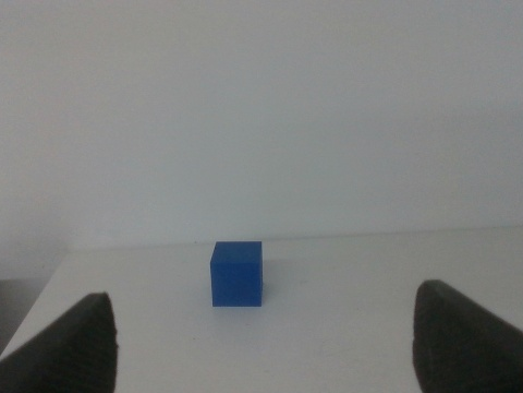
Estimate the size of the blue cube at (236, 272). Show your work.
Real size ≈ 7.0 cm
Edge pixels: (236, 241), (236, 307)
Size in the image = 307 - 241 = 66 px
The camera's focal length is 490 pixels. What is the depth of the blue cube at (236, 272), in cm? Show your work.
Distance from the camera = focal length · real size / size in the image = 490 · 7.0 / 66 = 52.0 cm
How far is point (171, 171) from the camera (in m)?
0.637
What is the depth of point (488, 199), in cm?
66.5
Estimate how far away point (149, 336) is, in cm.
47.7
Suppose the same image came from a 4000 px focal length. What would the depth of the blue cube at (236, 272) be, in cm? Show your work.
Distance from the camera = focal length · real size / size in the image = 4000 · 7.0 / 66 = 424.2 cm
